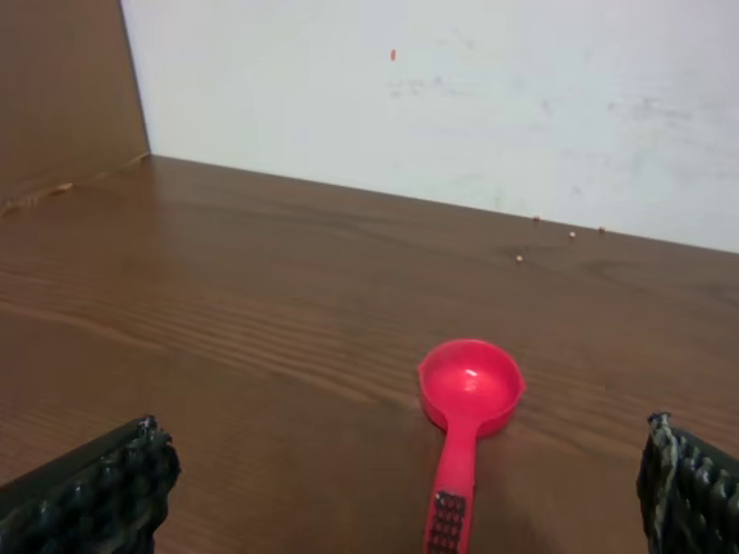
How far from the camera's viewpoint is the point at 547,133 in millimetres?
543

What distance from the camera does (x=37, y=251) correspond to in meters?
0.491

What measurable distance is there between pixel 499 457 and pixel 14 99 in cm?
58.8

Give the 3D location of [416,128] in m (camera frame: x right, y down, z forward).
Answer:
(0.057, -0.176, 0.590)

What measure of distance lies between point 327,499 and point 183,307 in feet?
0.716

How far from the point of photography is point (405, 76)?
1.856 feet

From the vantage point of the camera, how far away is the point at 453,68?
0.545 meters

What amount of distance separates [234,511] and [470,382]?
15.3 centimetres

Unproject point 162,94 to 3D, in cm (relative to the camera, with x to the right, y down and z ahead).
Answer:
(-27.2, -24.1, 68.3)

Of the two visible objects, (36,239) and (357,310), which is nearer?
(357,310)

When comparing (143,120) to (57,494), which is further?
(143,120)

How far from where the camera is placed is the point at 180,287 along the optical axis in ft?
1.460

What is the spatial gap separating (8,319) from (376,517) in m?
0.324

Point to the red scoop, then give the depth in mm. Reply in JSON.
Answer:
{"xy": [471, 383], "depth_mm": 315}

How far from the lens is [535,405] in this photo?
1.085ft

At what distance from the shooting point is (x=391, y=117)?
0.594 m

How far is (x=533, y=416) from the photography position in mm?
323

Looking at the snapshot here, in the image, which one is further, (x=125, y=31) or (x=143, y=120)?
(x=143, y=120)
